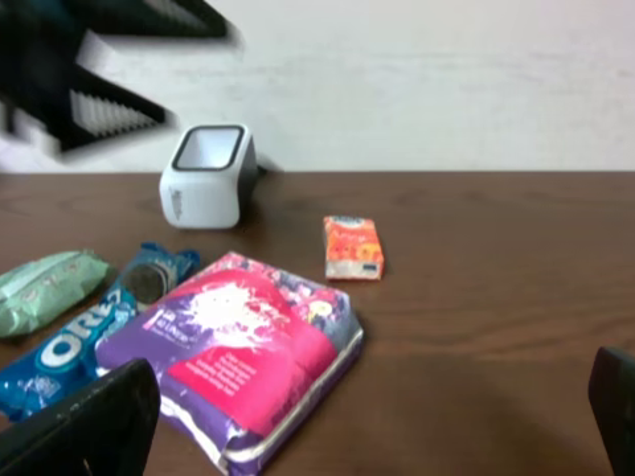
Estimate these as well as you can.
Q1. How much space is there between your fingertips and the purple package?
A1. ~177 millimetres

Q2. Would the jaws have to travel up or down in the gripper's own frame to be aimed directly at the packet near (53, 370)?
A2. Down

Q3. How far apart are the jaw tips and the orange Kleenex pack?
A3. ~294 millimetres

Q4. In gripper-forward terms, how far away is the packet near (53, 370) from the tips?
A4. ~141 millimetres

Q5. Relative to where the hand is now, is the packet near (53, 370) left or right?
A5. Left

